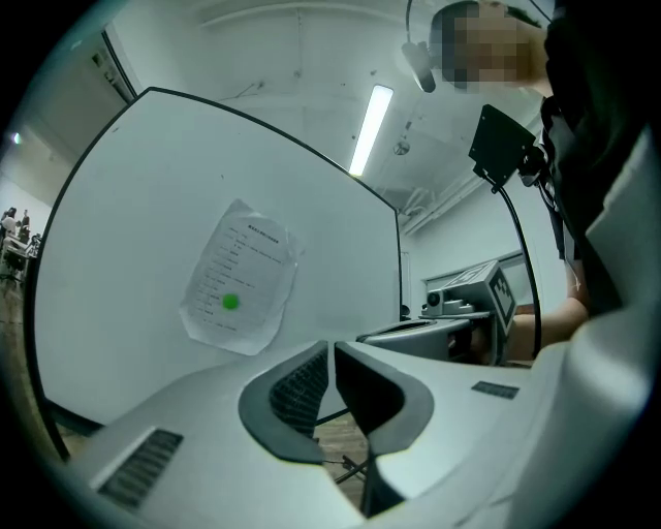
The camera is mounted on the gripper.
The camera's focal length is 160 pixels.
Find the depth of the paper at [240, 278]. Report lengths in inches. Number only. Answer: 11.5
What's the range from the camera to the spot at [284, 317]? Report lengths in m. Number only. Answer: 0.340
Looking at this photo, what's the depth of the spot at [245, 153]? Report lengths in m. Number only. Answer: 0.328
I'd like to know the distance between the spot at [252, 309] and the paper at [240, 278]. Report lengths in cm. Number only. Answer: 6.9
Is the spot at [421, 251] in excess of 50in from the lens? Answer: yep
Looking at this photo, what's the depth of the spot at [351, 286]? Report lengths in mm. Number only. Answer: 486
